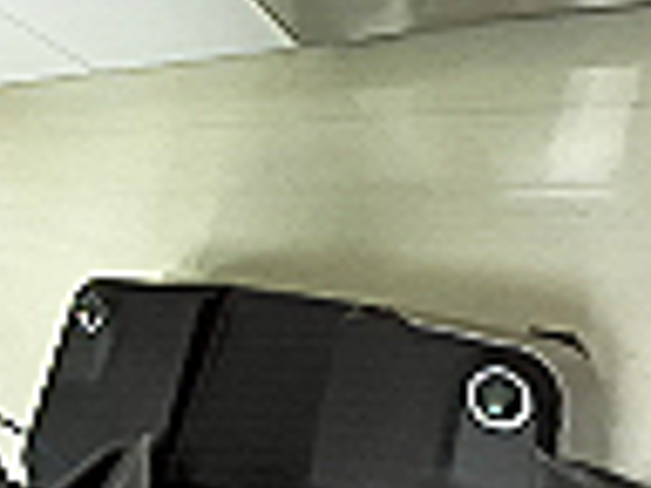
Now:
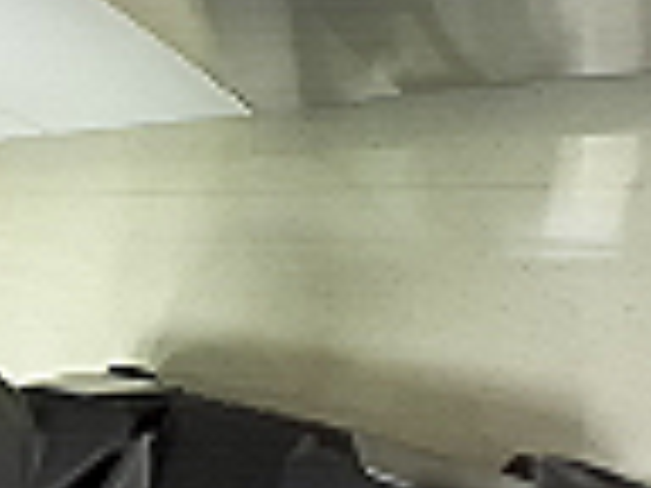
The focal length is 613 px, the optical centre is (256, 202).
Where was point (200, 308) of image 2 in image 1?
[239, 228]
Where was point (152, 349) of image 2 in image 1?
[194, 265]
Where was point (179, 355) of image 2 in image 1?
[224, 267]
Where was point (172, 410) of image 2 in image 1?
[231, 294]
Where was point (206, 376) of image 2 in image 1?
[249, 283]
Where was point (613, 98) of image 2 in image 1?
[621, 31]
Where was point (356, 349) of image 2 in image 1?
[385, 256]
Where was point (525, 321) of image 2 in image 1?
[538, 226]
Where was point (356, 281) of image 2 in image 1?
[386, 197]
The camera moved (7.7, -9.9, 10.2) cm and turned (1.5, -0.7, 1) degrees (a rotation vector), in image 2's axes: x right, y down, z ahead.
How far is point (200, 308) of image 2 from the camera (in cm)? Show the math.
In image 1: (239, 228)
Lens distortion: small
Corrected for the turn = (239, 228) rotated by (-1.5, 0.7, -1) degrees = (247, 244)
Disparity in y = 244 - 308 = -64 px
Pixels from centre = 244 - 202 = 42 px
Depth = (focal length · move down - pixels from centre · move ahead) / disparity = (613 · (-9.9) - 42 · 10.2) / (-64) = (-6068.7 - 428.4) / (-64) = -6497.1 / (-64) = 101.5 cm
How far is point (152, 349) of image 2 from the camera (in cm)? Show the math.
In image 1: (194, 265)
Lens distortion: small
Corrected for the turn = (194, 265) rotated by (-1.5, 0.7, -1) degrees = (203, 282)
Disparity in y = 282 - 349 = -67 px
Pixels from centre = 282 - 202 = 80 px
Depth = (focal length · move down - pixels from centre · move ahead) / disparity = (613 · (-9.9) - 80 · 10.2) / (-67) = (-6068.7 - 816) / (-67) = -6884.7 / (-67) = 102.8 cm
